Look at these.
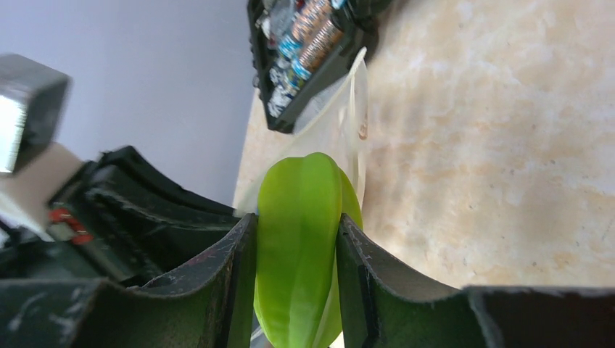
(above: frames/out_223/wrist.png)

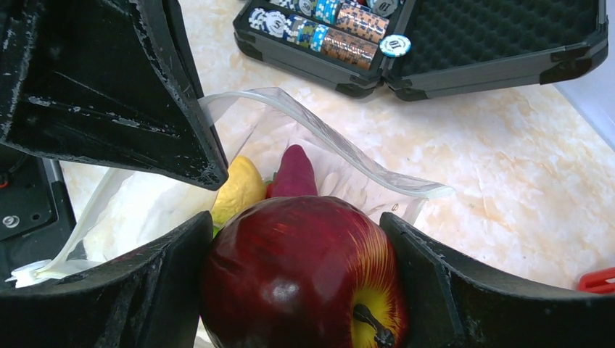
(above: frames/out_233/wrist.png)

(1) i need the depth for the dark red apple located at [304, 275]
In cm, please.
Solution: 9.1 cm
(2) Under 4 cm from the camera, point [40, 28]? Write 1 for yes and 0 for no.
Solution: 0
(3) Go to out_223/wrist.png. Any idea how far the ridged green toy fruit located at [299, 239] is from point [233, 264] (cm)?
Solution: 4.3 cm
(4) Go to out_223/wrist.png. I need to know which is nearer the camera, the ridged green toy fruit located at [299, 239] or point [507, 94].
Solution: The ridged green toy fruit located at [299, 239]
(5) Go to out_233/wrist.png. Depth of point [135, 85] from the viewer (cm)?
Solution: 10.4 cm
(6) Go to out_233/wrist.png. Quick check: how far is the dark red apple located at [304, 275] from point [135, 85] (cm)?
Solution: 8.3 cm
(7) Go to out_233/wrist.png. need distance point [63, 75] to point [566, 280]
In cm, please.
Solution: 51.6 cm
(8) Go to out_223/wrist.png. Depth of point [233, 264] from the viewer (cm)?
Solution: 8.9 cm
